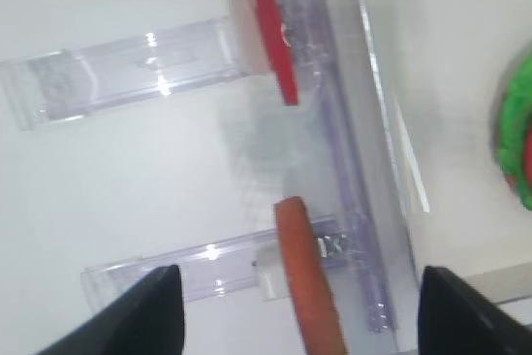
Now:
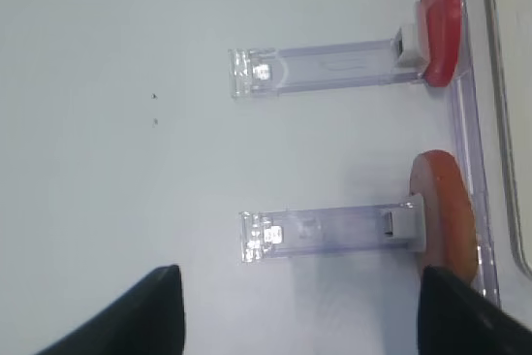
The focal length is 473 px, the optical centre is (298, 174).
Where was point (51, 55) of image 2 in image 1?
out of view
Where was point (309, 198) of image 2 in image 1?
[161, 242]
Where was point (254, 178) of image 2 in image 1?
[84, 230]
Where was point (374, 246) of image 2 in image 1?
[248, 285]
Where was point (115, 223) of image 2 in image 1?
out of view
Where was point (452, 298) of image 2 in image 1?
on the gripper
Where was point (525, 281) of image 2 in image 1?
hidden
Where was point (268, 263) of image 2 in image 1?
hidden
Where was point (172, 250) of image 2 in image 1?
[5, 329]
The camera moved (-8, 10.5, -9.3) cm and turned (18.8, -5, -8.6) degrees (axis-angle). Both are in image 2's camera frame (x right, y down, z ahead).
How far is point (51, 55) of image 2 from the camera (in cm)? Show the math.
In image 1: out of view, so can't triangulate
Depth by eye ≈ 38.2 cm
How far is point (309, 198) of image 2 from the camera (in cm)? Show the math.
In image 1: (161, 242)
Lens distortion: small
With the camera's turn undone = (161, 242) rotated by (-18.8, 5, 8.6) degrees = (172, 389)
Shift in y = 389 - 198 = 191 px
Pixels from centre = 389 - 174 = 215 px
Depth = (focal length × move down - pixels from centre × move ahead) / shift = (473 × 10.5 - 215 × (-9.3)) / 191 = (4966.5 - (-1999.5)) / 191 = 6966 / 191 = 36.5 cm
